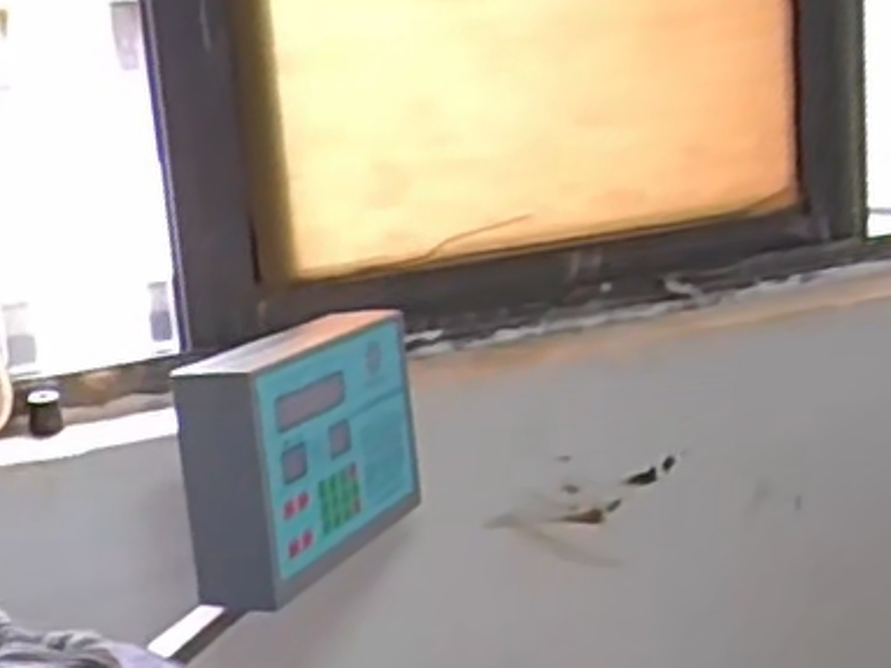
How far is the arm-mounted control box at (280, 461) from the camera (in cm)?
88.9
